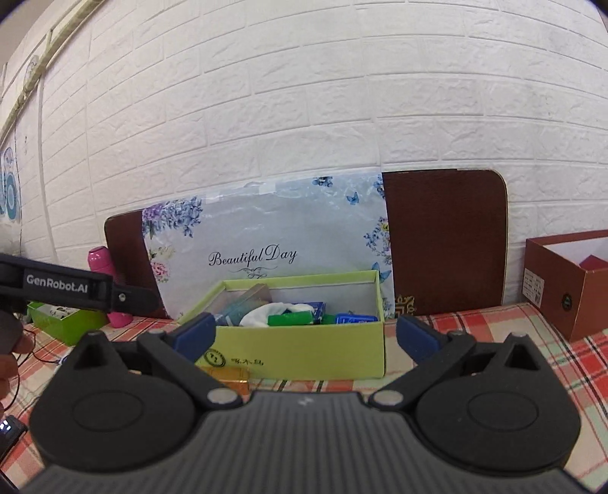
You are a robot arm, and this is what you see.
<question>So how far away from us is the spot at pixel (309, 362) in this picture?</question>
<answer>The spot at pixel (309, 362) is at a depth of 33.2 centimetres.</answer>
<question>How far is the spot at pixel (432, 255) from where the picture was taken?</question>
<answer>The distance between the lens and the spot at pixel (432, 255) is 42.5 centimetres.</answer>
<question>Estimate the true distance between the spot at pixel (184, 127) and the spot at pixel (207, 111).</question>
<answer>Between the spot at pixel (184, 127) and the spot at pixel (207, 111), the distance is 6.1 centimetres.</answer>
